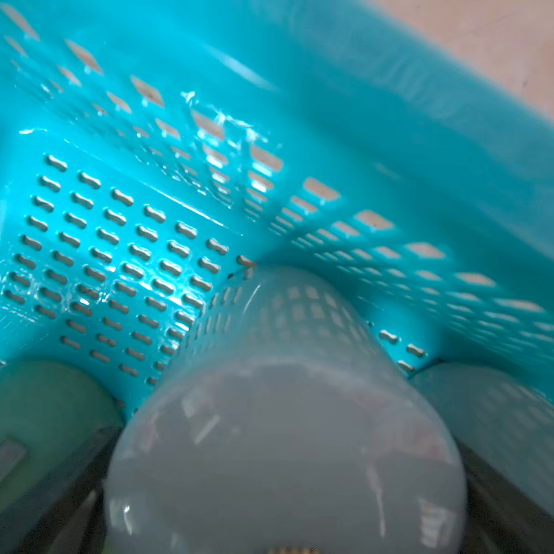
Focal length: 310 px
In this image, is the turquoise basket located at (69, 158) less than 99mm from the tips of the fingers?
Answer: nope
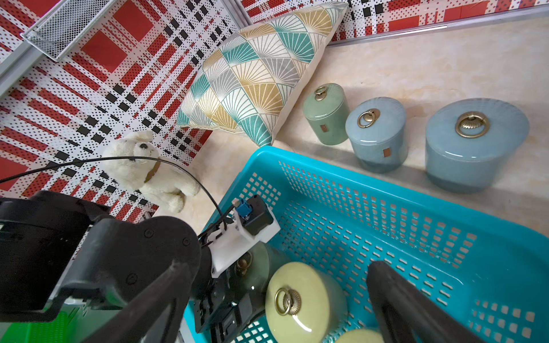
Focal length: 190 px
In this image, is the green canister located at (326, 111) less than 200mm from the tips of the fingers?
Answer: nope
